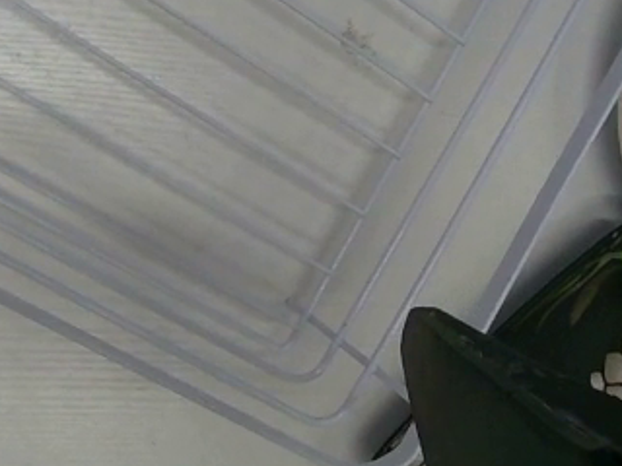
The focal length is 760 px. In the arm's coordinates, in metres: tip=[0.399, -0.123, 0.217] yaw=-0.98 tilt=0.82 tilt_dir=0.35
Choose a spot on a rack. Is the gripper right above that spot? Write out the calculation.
Rack: pixel (170, 45)
Where the gripper would land: (91, 228)
Error right in the picture ≈ 0.035 m
Error up in the picture ≈ 0.081 m
Picture right, in the arm's axes = (cos(yaw), sin(yaw)) = (cos(-0.98), sin(-0.98)) = (0.557, -0.830)
Picture up, in the arm's axes = (-sin(yaw), cos(yaw)) = (0.830, 0.557)
Move = error right × picture right + error up × picture up = 0.035 × (0.557, -0.830) + 0.081 × (0.830, 0.557) = (0.087, 0.016) m
Goal = tip + move = (0.399, -0.123) + (0.087, 0.016) = (0.486, -0.107) m
Length of the move = √(0.087² + 0.016²) = 0.088 m
Lined up (within 0.02 m)? 0.088 ≥ 0.02, so no
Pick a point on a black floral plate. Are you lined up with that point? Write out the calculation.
Black floral plate: pixel (619, 325)
Where the gripper would land: (91, 228)
Error right in the picture ≈ 0.267 m
Error up in the picture ≈ -0.054 m
Picture right, in the arm's axes = (cos(yaw), sin(yaw)) = (cos(-0.98), sin(-0.98)) = (0.557, -0.830)
Picture up, in the arm's axes = (-sin(yaw), cos(yaw)) = (0.830, 0.557)
Move = error right × picture right + error up × picture up = 0.267 × (0.557, -0.830) + (-0.054) × (0.830, 0.557) = (0.104, -0.252) m
Goal = tip + move = (0.399, -0.123) + (0.104, -0.252) = (0.503, -0.375) m
Length of the move = √(0.104² + (-0.252)²) = 0.273 m
Lined up (within 0.02 m)? 0.273 ≥ 0.02, so no
